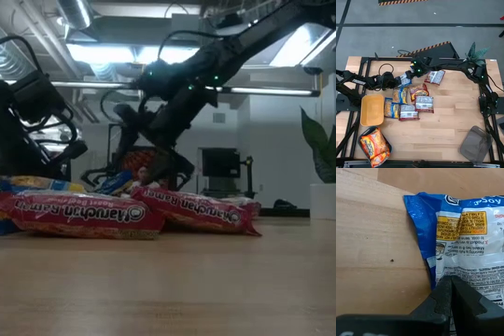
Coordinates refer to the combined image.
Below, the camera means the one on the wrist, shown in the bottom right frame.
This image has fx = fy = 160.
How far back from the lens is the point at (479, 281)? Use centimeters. 9.9 cm
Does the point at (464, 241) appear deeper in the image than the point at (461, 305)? yes
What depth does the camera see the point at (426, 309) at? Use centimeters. 6.2 cm
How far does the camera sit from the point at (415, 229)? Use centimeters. 11.1 cm
